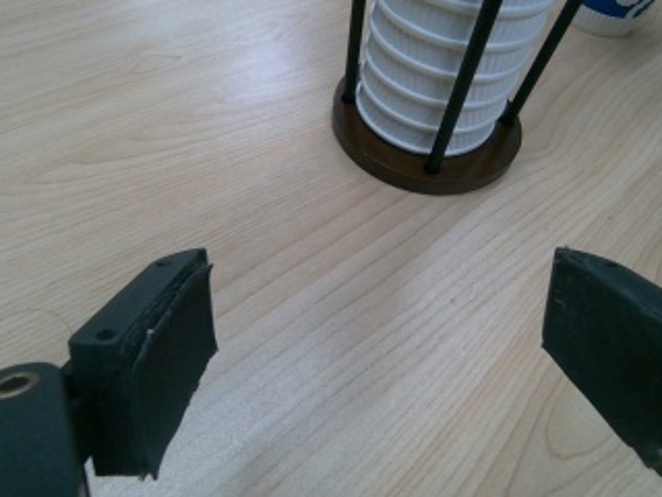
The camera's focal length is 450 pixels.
Where along the depth axis is the point at (547, 375), counting from the camera in inches? Tell me briefly.
Depth: 7.2 inches.
How far is the point at (290, 261) from me, looking through this camera in inches? Tell me briefly.
Approximately 7.9 inches.
From where the camera stands, is the point at (561, 73) or the point at (154, 158) closer? Tell me briefly.
The point at (154, 158) is nearer.
I'm trying to figure out if the point at (423, 288) or the point at (257, 371) is closer to the camera. Which? Tell me briefly.
The nearer one is the point at (257, 371).
More than 21 inches between the camera and the point at (499, 110)?
No.
What distance separates the point at (257, 371) from the point at (561, 73) in inches? Tell me briefly.
approx 11.3 inches
